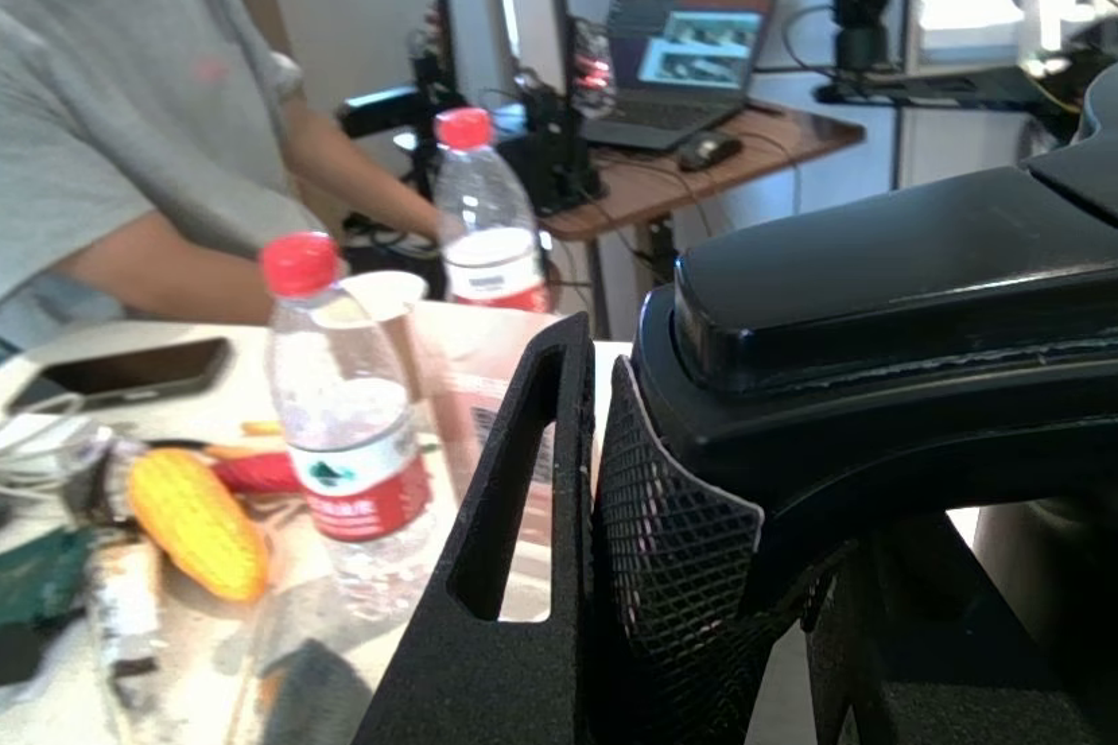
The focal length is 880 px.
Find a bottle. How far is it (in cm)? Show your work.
Position in the image: (336, 376)
Opposite edges: (287, 442), (410, 405)
Size in pixels = √((410 - 287)² + (442 - 405)²) = 128 px
Physical size ≈ 5.9 cm
Depth = focal length × physical size / size in pixels = 880 × 5.9 / 128 = 40.6 cm
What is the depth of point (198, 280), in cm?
83.8
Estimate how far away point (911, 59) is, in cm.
161.9
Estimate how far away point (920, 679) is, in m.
0.077
